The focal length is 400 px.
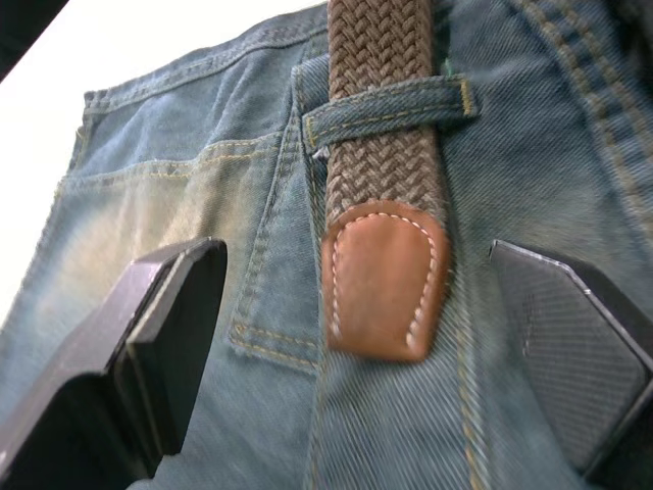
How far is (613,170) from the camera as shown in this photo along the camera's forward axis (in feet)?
0.324

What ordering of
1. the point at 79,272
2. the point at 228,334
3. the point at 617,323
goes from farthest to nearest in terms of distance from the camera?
the point at 79,272 > the point at 228,334 > the point at 617,323

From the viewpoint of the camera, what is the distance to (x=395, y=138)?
0.119m

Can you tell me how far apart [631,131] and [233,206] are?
0.131 meters

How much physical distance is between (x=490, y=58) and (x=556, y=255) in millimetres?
70

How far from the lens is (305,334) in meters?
0.124

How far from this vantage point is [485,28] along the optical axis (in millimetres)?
123

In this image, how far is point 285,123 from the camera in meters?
0.163

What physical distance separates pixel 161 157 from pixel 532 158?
177mm

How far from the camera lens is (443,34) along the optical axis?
0.431 ft

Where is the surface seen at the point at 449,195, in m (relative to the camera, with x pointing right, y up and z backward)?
(0.035, 0.014, -0.115)

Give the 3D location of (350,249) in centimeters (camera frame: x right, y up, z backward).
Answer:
(0.7, -0.2, -11.3)

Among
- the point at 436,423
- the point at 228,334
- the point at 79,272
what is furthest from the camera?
the point at 79,272

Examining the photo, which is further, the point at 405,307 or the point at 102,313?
the point at 405,307

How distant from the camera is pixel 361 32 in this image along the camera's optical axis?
0.131 m

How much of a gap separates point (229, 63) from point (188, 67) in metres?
0.040

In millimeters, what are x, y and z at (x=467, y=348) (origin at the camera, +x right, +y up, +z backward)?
(34, -25, -97)

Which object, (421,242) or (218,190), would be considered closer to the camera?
(421,242)

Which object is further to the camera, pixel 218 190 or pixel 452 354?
pixel 218 190

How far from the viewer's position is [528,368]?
0.295 feet

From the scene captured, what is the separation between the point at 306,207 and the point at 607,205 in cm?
8.6

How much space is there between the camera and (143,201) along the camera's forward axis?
0.682ft

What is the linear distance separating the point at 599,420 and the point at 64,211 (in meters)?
0.294
